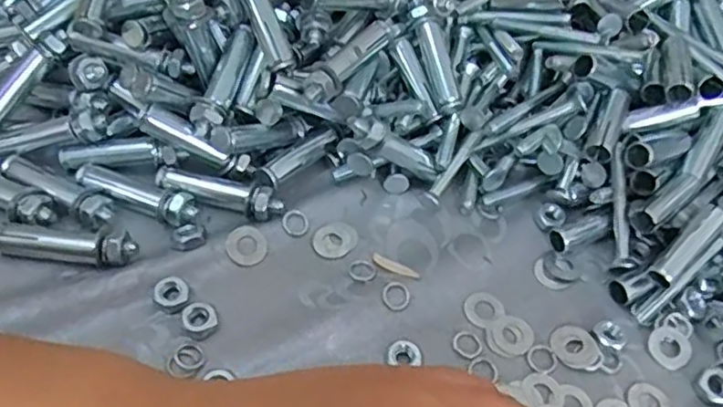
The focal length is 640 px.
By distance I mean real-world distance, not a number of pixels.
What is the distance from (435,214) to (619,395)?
0.342ft

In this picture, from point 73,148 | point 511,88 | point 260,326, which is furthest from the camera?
point 511,88

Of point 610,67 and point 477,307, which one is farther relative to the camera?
point 610,67

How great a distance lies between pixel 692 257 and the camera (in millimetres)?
263

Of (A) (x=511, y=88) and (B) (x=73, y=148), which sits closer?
(B) (x=73, y=148)

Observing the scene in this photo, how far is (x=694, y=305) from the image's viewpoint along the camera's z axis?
266 millimetres

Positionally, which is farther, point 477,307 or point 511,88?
point 511,88

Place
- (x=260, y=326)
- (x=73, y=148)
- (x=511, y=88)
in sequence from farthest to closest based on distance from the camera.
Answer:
1. (x=511, y=88)
2. (x=73, y=148)
3. (x=260, y=326)

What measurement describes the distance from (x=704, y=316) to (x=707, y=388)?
0.032 metres

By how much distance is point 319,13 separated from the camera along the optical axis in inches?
11.38

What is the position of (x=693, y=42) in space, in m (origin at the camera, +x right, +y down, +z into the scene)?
(0.156, -0.076, 0.302)

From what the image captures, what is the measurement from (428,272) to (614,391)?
8.4 centimetres

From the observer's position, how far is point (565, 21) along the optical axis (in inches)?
12.30

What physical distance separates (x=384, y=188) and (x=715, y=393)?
15.6 cm

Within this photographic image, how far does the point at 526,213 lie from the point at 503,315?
0.057 meters

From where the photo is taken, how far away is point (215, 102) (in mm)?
275

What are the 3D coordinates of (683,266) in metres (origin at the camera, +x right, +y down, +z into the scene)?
(0.130, 0.025, 0.259)

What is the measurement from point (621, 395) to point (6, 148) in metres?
0.273

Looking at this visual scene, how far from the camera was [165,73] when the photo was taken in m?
0.287

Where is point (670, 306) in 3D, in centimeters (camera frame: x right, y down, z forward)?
(12.8, 4.2, 26.5)

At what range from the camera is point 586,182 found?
300 mm

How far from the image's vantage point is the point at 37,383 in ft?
0.558

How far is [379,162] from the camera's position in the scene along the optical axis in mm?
291
